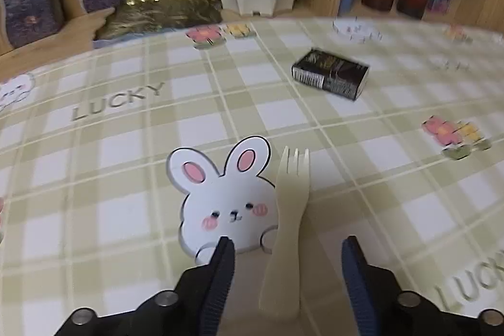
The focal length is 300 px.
pixel of the checked tablecloth: <105, 183>
cream plastic fork pixel: <288, 226>
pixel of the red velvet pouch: No red velvet pouch visible
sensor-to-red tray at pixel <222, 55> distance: Not in view
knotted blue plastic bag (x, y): No knotted blue plastic bag visible
small black box pixel: <331, 72>
